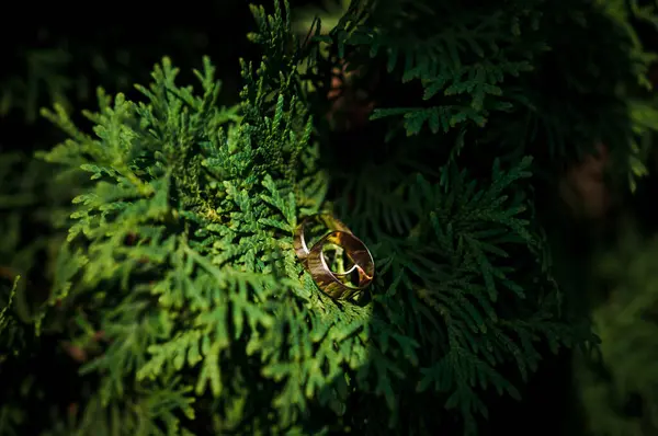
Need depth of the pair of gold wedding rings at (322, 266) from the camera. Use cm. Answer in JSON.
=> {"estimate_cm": 21.8}
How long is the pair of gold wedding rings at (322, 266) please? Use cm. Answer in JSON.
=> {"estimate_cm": 2.7}
